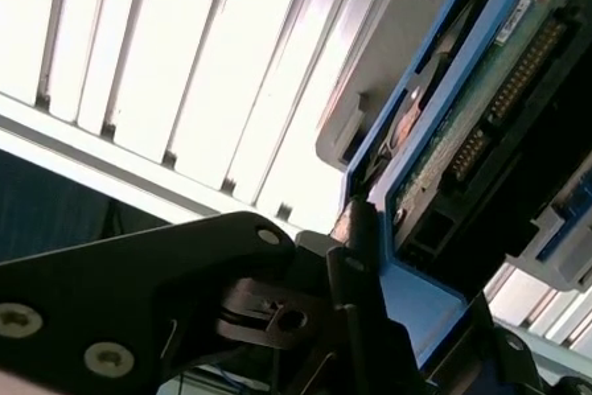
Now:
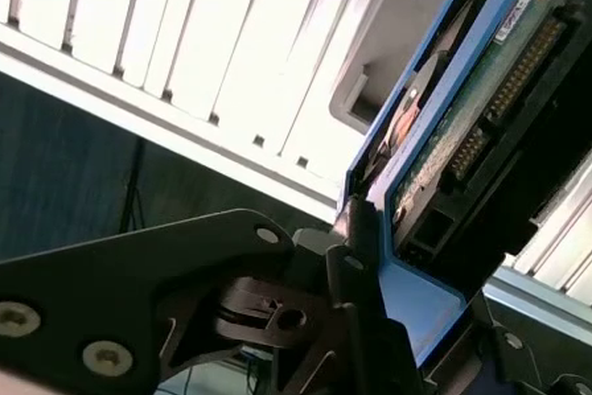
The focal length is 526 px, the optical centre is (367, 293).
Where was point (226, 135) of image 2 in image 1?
[186, 180]
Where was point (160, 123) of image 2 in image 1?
[102, 165]
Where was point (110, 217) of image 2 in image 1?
[92, 234]
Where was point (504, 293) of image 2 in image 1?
hidden
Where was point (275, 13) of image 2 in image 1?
[243, 27]
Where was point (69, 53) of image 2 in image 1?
out of view
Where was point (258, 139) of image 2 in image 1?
[227, 184]
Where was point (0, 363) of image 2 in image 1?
on the gripper
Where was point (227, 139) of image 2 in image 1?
[188, 184]
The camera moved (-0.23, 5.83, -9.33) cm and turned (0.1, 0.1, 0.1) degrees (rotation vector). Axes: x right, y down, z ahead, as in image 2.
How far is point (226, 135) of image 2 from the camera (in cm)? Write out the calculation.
Same point in image 1: (186, 180)
Lens distortion: small
Corrected for the turn = (186, 180) rotated by (-0.1, -0.1, -0.1) degrees = (185, 181)
Disparity in y = 181 − 135 = 46 px
Pixels from centre = 181 − 293 = -112 px
Depth = (focal length × move down − pixels from centre × move ahead) ÷ disparity = (526 × 5.83 − (-112) × (-9.33)) ÷ 46 = (3066.58 − 1044.96) ÷ 46 = 2021.62 ÷ 46 = 43.9 cm
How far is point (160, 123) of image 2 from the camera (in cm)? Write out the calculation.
Same point in image 1: (102, 165)
Lens distortion: small
Corrected for the turn = (102, 165) rotated by (-0.1, -0.1, -0.1) degrees = (101, 166)
Disparity in x = 101 − 160 = -59 px
Pixels from centre = 101 − 367 = -266 px
Depth = (focal length × move right − pixels from centre × move ahead) ÷ disparity = (526 × (-0.23) − (-266) × (-9.33)) ÷ (-59) = (-120.98 − 2481.78) ÷ (-59) = -2602.76 ÷ (-59) = 44.1 cm
